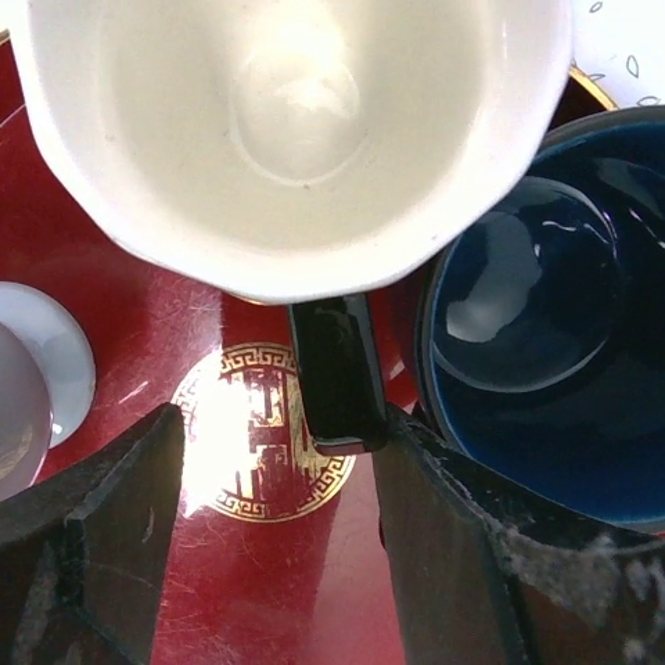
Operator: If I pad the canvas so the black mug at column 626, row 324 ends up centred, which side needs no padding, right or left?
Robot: left
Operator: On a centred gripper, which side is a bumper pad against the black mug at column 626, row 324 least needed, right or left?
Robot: left
